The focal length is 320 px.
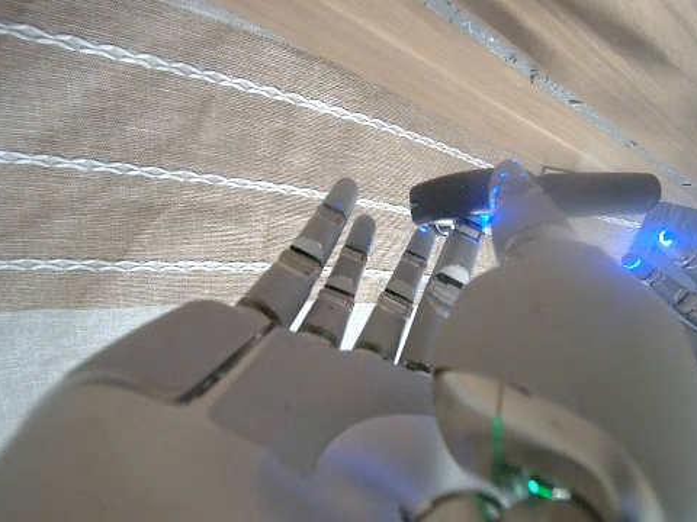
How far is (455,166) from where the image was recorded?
1.729ft

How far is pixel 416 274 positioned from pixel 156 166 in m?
0.379

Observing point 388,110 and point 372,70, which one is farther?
point 388,110

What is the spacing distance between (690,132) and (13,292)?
675mm

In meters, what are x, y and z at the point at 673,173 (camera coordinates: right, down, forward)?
(0.402, -0.101, 0.349)

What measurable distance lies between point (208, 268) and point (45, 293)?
0.163 meters

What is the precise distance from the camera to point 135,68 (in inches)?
14.81

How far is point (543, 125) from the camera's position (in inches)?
13.86

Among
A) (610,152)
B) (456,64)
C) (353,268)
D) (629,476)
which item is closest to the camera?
(629,476)

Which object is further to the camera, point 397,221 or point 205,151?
point 397,221

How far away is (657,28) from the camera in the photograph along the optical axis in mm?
140

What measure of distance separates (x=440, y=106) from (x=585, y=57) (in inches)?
10.61

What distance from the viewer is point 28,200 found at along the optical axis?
38.9 centimetres

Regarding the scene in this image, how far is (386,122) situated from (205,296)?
33.9 centimetres

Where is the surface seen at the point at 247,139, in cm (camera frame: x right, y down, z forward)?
(-12.0, -13.8, 42.6)

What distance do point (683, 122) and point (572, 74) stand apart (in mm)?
98

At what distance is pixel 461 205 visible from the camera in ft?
0.446

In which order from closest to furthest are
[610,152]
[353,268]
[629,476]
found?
1. [629,476]
2. [353,268]
3. [610,152]

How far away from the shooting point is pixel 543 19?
170 millimetres

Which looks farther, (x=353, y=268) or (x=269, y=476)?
(x=353, y=268)

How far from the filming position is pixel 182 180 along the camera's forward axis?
1.381 ft

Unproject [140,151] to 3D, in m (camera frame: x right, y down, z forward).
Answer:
(-0.226, -0.111, 0.401)

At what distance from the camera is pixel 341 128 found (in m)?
0.455
